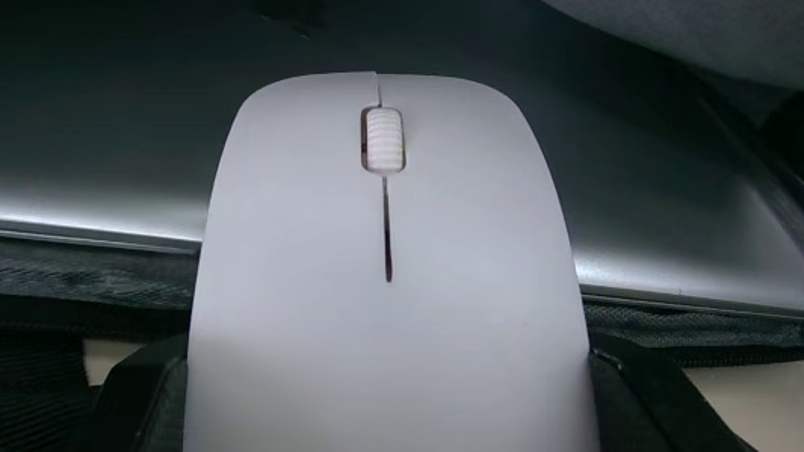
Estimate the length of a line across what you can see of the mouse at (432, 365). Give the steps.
True size ≈ 5.2 cm
Endpoints: (188, 365), (588, 365)
Size in pixels = 588 - 188 = 400 px
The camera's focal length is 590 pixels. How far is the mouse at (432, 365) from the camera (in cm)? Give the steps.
Depth = focal length · true size / size in pixels = 590 · 5.2 / 400 = 7.7 cm
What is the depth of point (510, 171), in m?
0.09
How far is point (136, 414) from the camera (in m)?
0.07
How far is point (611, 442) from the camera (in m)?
0.07
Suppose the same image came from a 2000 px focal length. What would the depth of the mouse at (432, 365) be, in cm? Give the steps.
Depth = focal length · true size / size in pixels = 2000 · 5.2 / 400 = 26.0 cm
